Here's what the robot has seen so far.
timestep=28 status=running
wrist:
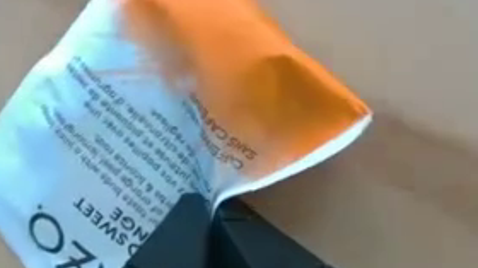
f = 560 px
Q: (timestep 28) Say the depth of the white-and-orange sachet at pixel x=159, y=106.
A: Around 11.3 cm.
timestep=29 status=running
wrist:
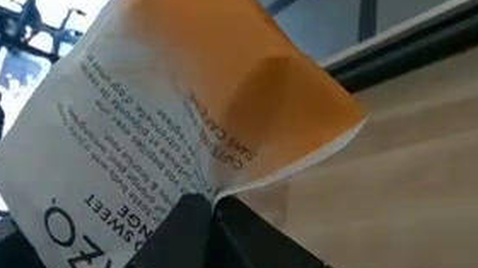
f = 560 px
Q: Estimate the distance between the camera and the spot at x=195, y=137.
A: Around 11.0 cm.
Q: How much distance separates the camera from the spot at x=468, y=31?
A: Around 34.4 cm.
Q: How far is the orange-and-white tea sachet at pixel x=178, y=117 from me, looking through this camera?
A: Around 11.2 cm.
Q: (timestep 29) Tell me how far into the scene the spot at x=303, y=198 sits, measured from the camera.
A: Around 43.8 cm.
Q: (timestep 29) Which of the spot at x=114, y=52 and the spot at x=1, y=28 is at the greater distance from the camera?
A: The spot at x=1, y=28.
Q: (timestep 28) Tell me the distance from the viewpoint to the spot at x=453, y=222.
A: Around 10.2 cm.
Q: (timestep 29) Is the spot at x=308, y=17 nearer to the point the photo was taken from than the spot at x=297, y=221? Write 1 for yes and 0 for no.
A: 0
